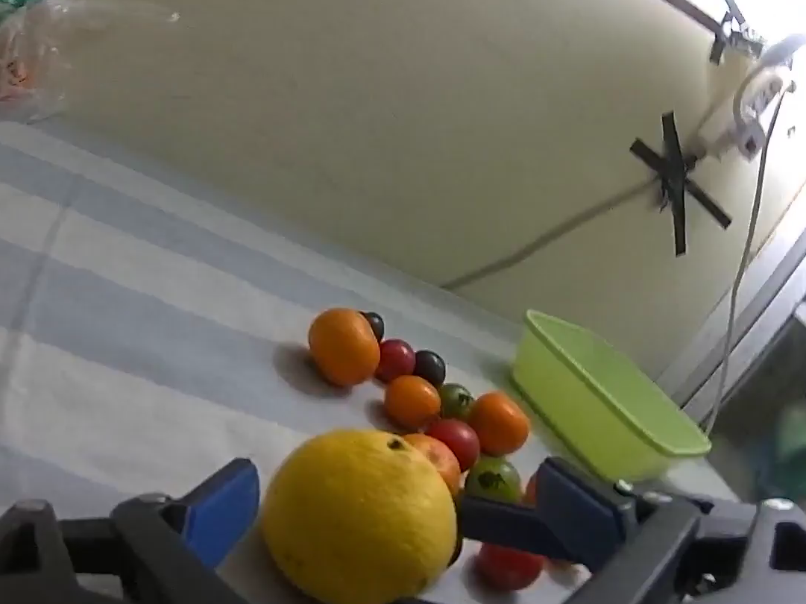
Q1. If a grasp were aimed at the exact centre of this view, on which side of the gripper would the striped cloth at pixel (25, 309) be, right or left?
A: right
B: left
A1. B: left

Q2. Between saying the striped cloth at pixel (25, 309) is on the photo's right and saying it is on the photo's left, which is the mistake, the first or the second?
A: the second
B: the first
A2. B: the first

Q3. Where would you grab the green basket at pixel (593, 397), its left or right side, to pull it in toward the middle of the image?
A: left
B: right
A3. A: left

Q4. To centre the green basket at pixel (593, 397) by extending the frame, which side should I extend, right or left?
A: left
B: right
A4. B: right

